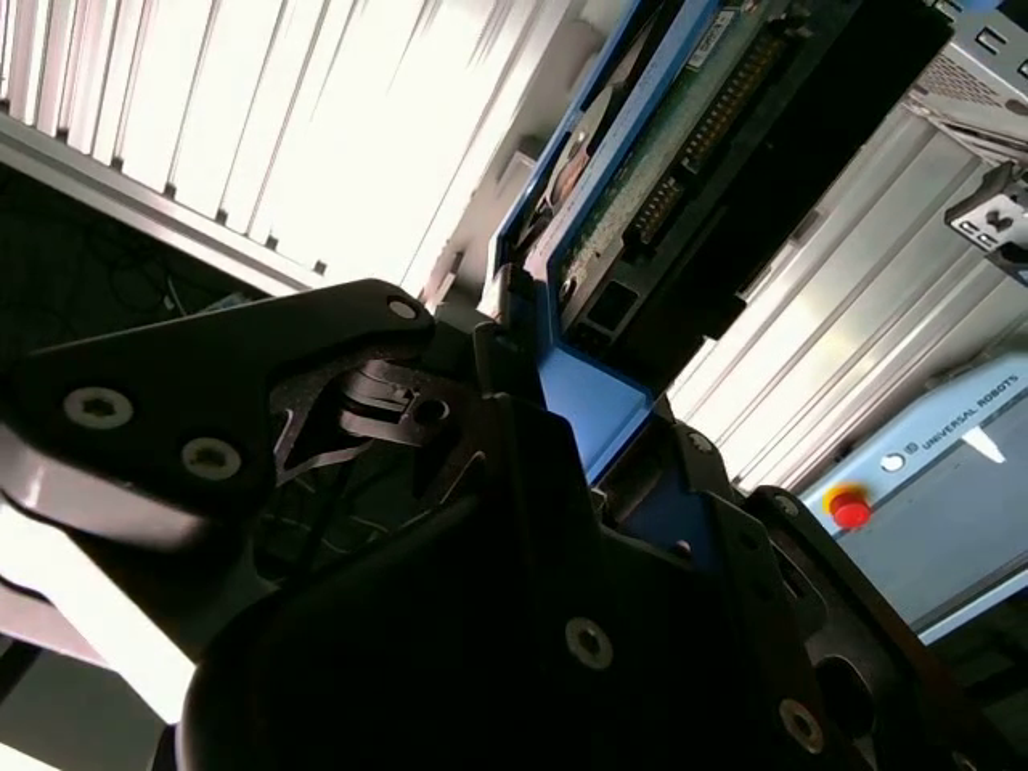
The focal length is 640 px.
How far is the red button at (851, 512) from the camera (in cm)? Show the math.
True span ~ 3.0 cm
Edges: (838, 494), (860, 525)
Span in the image = sqrt((860 - 838)**2 + (525 - 494)**2) = 38 px
Distance = focal length * true span / span in the image = 640 * 3.0 / 38 = 50.5 cm
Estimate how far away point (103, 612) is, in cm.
6.7
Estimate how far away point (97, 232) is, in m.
1.357
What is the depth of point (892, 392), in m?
0.509
